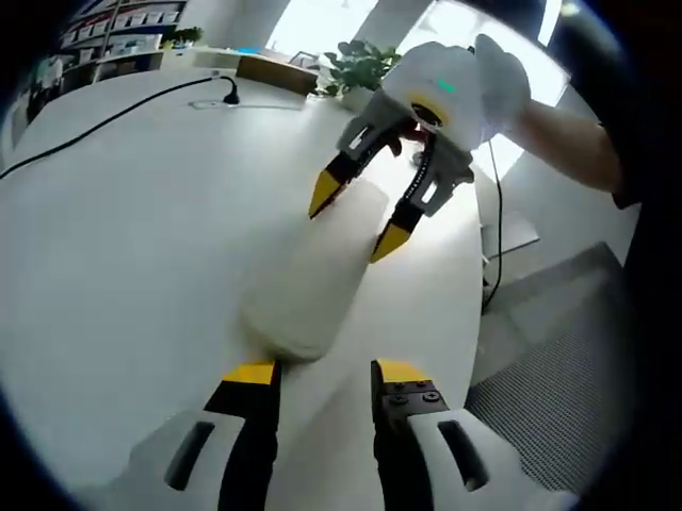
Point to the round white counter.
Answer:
(128,234)

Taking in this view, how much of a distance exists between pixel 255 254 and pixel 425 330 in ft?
0.56

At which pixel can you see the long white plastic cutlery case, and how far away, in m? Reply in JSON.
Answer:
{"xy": [320, 270], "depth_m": 0.155}

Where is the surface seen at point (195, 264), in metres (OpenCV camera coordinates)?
(-0.098, 0.004, 0.138)

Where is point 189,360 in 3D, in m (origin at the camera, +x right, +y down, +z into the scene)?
(-0.083, 0.058, 0.100)

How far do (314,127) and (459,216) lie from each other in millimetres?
416

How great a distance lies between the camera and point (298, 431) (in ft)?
0.34

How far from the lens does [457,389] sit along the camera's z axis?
17.2cm

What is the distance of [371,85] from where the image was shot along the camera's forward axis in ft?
2.28

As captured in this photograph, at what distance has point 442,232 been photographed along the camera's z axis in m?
0.37

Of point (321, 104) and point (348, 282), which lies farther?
point (321, 104)

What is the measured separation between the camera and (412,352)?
177 mm

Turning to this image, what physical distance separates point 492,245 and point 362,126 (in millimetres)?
1335

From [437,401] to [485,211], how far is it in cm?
174.3

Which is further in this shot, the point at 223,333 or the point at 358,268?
the point at 358,268

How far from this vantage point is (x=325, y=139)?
403 mm

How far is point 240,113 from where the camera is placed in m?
0.33

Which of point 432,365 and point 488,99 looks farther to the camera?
point 432,365

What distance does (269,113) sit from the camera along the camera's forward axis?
0.39m
